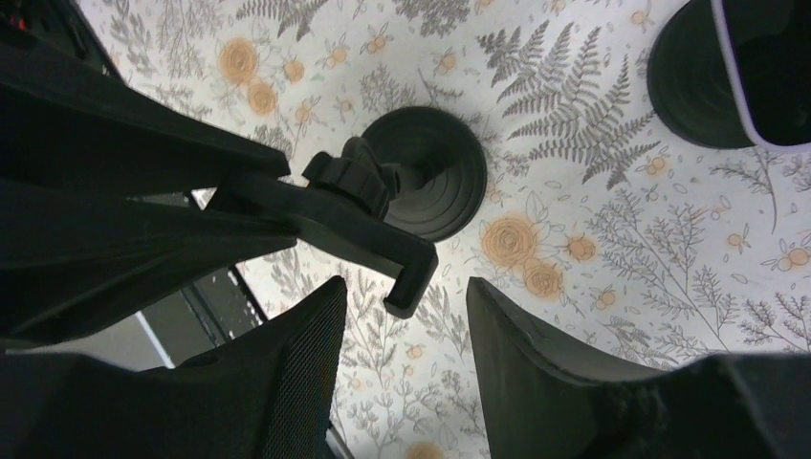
How far forward, along the gripper's axis, is the phone from the tips of the jaws?
(A) 12.5 centimeters
(B) 19.2 centimeters
Answer: (B)
To grab the phone, do I steer left or right?
(A) left
(B) right
Answer: (B)
